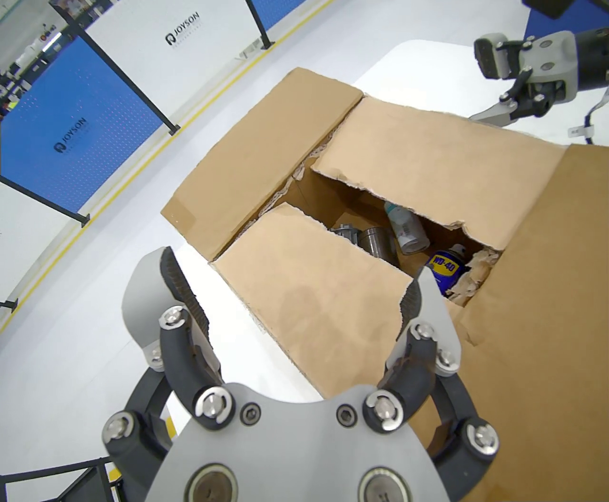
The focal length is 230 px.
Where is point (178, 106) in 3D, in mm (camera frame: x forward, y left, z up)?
(2307, 1227, 1549)

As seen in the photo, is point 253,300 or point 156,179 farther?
point 156,179

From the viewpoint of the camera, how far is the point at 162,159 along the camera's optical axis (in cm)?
221.5

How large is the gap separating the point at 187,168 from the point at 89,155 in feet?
3.546

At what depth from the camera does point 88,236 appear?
2200mm

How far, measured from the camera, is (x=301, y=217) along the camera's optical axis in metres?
0.265

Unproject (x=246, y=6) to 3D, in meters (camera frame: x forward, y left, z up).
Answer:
(2.099, 0.496, 2.472)

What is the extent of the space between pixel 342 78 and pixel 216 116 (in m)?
1.218

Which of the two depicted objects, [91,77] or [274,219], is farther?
[91,77]

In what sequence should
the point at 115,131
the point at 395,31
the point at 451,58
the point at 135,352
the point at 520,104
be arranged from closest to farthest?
1. the point at 520,104
2. the point at 451,58
3. the point at 135,352
4. the point at 395,31
5. the point at 115,131

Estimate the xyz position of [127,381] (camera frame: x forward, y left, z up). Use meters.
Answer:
(1.328, 1.029, -0.773)

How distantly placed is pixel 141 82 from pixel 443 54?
2608mm

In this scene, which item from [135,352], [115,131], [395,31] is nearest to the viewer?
[135,352]

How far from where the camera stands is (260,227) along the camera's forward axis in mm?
275

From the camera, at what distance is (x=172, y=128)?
92.37 inches

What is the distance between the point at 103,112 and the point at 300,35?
81.53 inches

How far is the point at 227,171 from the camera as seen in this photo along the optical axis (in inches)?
12.01

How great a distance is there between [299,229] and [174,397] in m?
0.388

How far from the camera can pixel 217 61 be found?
2.259 meters

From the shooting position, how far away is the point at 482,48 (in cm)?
26.0

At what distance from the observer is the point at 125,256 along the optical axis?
5.951ft

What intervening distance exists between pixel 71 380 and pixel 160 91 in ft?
8.530

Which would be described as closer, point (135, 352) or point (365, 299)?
point (365, 299)
